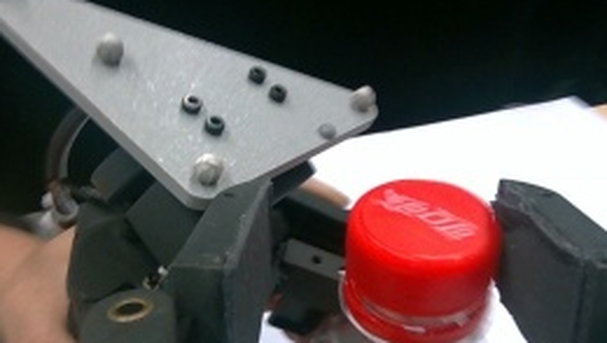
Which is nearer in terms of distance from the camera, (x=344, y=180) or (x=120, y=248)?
(x=120, y=248)

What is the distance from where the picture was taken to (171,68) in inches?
4.35

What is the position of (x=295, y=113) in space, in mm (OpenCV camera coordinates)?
(-1, -13, 113)

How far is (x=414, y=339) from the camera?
8.1cm

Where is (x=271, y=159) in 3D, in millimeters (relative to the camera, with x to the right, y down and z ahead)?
(-6, -2, 106)

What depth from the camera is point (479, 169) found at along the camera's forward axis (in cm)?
47.2

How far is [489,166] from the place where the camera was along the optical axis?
474 millimetres

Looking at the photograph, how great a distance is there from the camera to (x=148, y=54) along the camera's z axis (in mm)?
113

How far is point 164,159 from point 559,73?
5.288ft

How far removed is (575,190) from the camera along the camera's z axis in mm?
437

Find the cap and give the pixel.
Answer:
[421,243]

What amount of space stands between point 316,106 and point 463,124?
18.19 inches

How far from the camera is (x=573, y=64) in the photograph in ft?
4.722

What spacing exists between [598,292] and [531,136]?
49.8cm

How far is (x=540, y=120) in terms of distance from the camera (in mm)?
547
